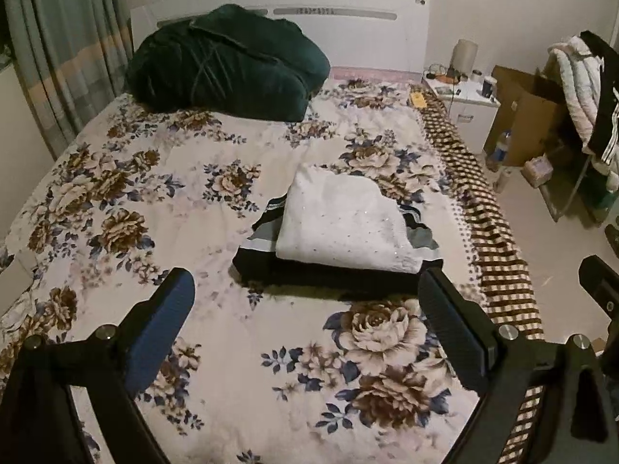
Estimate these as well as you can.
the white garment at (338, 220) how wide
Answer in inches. approx. 9.4 in
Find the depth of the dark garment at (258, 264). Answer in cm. approx. 56.8 cm
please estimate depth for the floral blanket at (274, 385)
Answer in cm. approx. 45.4 cm
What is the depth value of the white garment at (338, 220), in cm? approx. 54.9 cm
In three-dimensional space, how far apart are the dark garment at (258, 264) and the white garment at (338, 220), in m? approx. 0.179 m
